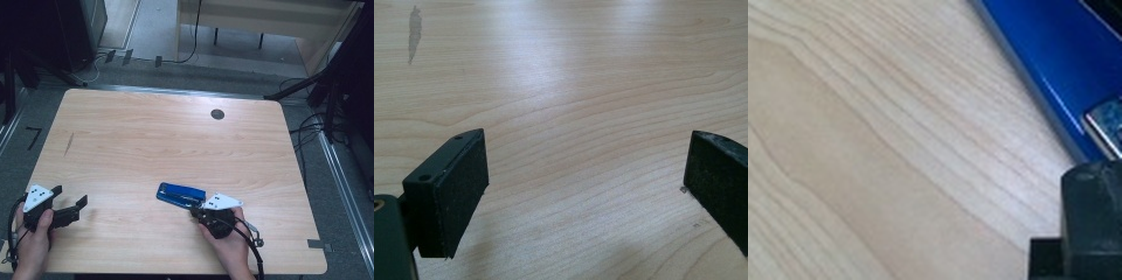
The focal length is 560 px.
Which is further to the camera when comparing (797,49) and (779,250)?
(797,49)

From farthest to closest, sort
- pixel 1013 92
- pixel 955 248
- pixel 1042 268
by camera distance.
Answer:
pixel 1013 92
pixel 955 248
pixel 1042 268

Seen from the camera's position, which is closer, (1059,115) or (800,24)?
(1059,115)

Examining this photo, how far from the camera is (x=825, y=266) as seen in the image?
0.410ft

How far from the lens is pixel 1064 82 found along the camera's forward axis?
12.5 cm

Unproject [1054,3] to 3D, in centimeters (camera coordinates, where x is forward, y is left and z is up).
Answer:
(13.9, -3.0, 3.4)

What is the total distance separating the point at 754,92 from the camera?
16.5 centimetres

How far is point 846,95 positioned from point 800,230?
1.54 inches

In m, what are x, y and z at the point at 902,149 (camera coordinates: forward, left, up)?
(0.138, 0.007, -0.002)

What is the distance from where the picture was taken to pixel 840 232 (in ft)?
0.423

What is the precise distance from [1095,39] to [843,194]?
2.71 inches

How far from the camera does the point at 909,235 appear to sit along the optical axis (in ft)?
0.404

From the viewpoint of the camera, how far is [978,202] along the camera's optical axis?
0.122m

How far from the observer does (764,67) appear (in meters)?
0.170

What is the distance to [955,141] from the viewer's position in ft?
0.442

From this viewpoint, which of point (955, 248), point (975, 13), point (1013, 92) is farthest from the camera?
point (975, 13)

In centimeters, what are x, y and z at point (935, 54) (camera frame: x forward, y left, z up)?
(15.4, -0.1, 2.3)

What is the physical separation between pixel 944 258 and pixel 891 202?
0.066 ft

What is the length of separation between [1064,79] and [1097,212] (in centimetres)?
5.3

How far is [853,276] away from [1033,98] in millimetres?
58

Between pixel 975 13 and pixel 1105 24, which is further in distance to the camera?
pixel 975 13

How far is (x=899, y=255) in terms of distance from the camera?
12.1cm

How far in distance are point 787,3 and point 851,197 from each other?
78 millimetres
